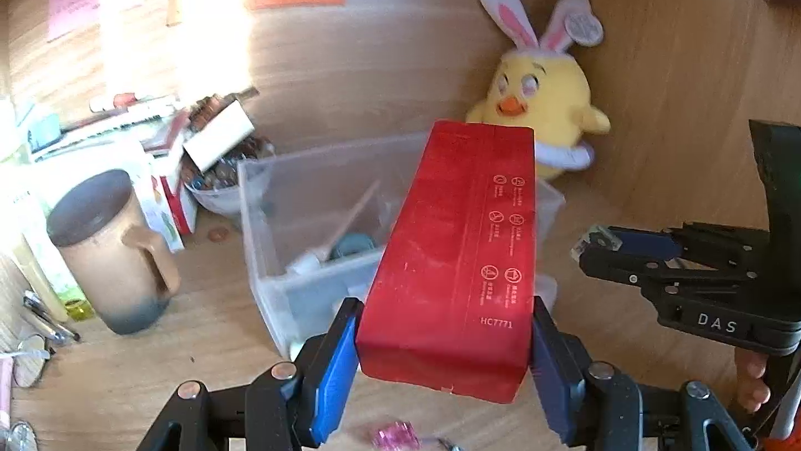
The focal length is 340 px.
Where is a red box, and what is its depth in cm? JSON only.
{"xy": [448, 311], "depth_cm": 10.5}
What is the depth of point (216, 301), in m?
0.239
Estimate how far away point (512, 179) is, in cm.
13.9
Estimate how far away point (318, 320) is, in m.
0.216
